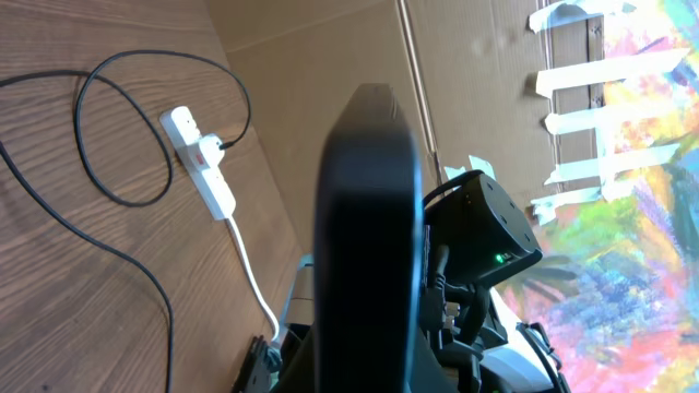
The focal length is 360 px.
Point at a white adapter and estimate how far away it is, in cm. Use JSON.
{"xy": [198, 147], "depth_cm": 57.1}
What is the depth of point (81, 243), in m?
0.38
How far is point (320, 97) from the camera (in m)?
0.90
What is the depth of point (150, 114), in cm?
54.3
